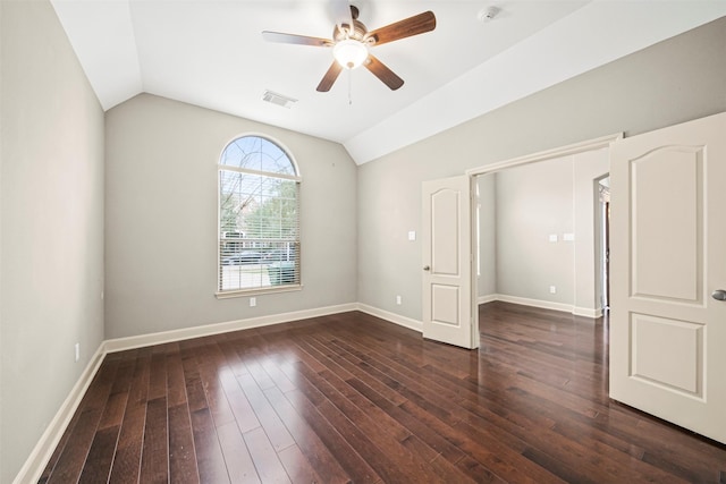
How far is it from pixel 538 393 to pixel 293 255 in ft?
12.1

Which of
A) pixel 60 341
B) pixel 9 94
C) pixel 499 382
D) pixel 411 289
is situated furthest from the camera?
pixel 411 289

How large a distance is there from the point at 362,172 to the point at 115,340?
431 cm

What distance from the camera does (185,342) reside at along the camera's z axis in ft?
11.9

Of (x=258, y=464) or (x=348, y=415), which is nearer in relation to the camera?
(x=258, y=464)

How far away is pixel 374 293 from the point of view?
500cm

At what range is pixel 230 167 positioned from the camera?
409cm

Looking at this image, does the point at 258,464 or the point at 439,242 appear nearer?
the point at 258,464

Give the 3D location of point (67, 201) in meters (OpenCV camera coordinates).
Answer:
(-2.24, -0.31, 2.14)

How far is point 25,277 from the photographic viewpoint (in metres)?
1.53

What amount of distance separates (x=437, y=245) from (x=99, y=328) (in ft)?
13.2

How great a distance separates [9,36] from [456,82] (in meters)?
3.40

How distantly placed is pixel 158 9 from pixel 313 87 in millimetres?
1546

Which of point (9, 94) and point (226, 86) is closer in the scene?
point (9, 94)

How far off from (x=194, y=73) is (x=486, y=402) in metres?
4.31

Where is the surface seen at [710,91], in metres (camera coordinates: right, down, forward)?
(2.38, -1.03, 1.93)

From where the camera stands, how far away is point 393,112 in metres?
3.98

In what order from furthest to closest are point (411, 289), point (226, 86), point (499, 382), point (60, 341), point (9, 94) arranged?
point (411, 289) > point (226, 86) > point (499, 382) > point (60, 341) > point (9, 94)

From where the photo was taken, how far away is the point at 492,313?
5.21m

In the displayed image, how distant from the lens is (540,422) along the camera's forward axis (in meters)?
2.00

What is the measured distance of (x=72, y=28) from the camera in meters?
2.09

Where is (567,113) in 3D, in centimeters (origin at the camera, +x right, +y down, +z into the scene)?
(189, -119, 260)

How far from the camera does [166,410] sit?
7.13ft
